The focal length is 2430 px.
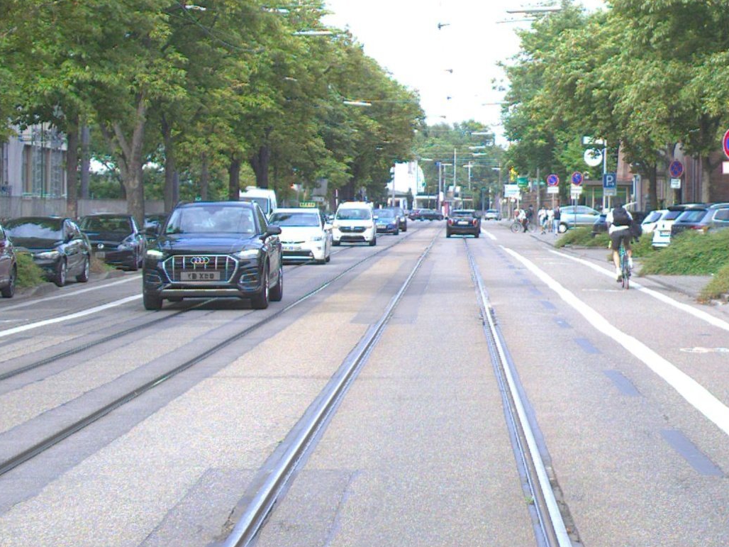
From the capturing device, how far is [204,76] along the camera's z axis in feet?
213

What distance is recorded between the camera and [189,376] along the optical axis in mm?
21840

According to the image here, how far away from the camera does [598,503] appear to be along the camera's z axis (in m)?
12.5

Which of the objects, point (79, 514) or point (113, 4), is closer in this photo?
point (79, 514)

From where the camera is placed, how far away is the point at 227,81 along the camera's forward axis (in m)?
78.1

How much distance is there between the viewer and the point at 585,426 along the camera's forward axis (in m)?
16.9

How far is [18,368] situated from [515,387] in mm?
5160

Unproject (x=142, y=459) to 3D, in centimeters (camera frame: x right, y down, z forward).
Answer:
(-132, 110, 1453)

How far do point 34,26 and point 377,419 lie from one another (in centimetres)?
3194

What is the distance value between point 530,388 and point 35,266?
24739 mm

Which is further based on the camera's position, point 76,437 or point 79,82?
point 79,82

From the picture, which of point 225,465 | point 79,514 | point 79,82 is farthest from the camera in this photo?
point 79,82

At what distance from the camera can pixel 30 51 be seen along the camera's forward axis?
48.8 meters

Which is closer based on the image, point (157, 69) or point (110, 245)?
point (110, 245)

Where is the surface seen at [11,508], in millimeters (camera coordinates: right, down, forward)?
(-1757, 1163, 12194)

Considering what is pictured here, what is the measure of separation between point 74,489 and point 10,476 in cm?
97

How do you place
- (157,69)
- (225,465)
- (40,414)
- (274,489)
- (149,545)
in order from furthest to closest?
(157,69) > (40,414) > (225,465) > (274,489) > (149,545)

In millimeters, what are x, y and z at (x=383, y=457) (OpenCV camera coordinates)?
(115, 1108, 14785)

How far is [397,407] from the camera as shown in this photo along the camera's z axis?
1845 centimetres

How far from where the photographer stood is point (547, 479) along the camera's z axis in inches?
534

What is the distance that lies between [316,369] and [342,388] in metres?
2.51

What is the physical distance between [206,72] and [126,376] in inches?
1713

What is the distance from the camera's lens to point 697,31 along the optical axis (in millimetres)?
70931
